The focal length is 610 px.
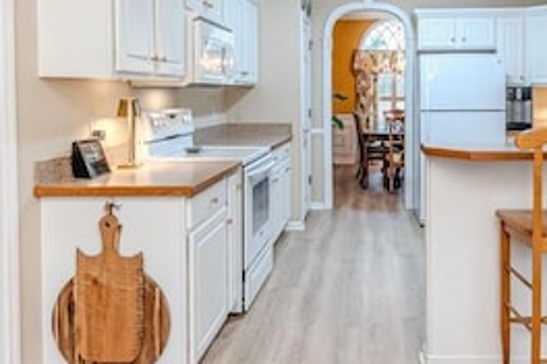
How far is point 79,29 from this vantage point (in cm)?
267

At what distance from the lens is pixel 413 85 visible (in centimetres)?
646

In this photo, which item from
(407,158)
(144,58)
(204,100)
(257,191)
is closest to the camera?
(144,58)

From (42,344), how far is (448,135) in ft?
14.0

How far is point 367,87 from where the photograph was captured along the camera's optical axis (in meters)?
10.7

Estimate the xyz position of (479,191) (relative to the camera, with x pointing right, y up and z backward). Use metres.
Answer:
(0.99, -0.04, -2.81)

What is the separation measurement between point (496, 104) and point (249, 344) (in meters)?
3.77

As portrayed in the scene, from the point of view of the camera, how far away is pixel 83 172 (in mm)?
2913

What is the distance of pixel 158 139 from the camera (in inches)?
152

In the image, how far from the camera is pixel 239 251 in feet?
12.2

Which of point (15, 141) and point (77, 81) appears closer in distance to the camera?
point (15, 141)

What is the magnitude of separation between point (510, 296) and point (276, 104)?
3.54 meters

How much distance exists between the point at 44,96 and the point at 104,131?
591 millimetres

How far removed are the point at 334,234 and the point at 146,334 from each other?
3.06m

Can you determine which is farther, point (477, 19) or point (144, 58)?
point (477, 19)

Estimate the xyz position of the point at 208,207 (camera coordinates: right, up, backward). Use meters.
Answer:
(-0.30, -0.11, -3.05)

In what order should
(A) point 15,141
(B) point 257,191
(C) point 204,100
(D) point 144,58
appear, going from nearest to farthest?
(A) point 15,141 → (D) point 144,58 → (B) point 257,191 → (C) point 204,100

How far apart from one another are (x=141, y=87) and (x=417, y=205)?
337cm

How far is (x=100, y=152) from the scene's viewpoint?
10.1 feet

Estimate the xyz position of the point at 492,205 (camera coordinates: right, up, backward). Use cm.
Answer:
(105, -11, -281)

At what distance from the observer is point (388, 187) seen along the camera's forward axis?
806 centimetres

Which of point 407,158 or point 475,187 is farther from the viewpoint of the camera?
point 407,158

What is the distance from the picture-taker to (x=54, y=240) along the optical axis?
2783mm
